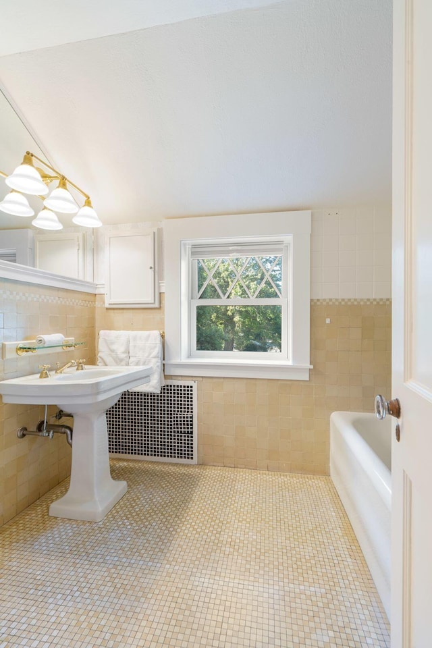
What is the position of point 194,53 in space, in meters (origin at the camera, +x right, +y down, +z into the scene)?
(-0.10, -1.27, 1.37)

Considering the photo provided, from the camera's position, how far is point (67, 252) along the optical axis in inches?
87.0

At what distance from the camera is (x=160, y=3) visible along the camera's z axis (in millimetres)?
1112

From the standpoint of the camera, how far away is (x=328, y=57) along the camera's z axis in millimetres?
1332

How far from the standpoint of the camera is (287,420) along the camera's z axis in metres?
2.15

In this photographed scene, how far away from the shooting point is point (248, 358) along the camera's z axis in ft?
7.80

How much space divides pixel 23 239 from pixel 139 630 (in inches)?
79.2

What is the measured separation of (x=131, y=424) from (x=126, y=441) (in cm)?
15

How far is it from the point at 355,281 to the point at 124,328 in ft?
5.91

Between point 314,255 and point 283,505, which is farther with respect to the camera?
point 314,255

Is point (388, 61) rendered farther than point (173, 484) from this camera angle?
No

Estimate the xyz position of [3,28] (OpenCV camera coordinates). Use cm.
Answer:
(-88, -122, 121)

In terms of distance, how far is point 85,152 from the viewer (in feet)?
5.98

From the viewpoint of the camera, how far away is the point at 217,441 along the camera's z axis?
226 centimetres

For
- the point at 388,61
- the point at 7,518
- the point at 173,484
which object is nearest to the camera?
the point at 388,61

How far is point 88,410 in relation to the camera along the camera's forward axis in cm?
161

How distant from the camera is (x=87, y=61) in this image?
143cm

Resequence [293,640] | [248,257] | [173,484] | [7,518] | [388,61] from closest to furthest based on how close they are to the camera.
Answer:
[293,640], [388,61], [7,518], [173,484], [248,257]

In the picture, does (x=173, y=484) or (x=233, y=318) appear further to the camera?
(x=233, y=318)

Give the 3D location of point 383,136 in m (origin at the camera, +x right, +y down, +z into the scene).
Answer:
(0.93, -1.04, 1.62)

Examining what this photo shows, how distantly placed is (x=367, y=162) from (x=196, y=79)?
1089 millimetres

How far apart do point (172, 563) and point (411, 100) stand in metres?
1.86

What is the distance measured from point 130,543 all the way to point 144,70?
235 centimetres
